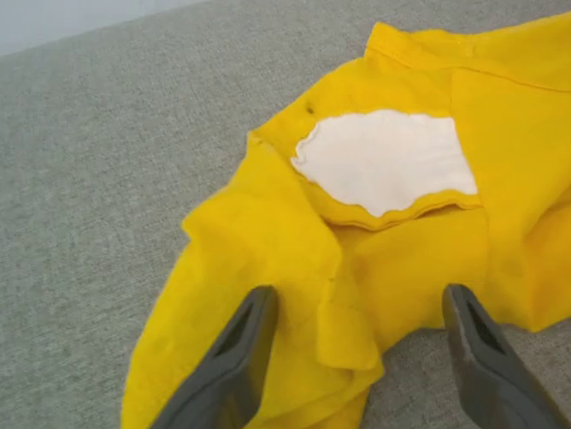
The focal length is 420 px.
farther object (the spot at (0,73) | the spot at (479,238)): spot at (0,73)
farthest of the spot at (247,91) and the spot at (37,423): spot at (247,91)
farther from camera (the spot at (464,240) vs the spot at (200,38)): spot at (200,38)
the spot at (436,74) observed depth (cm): 18.3
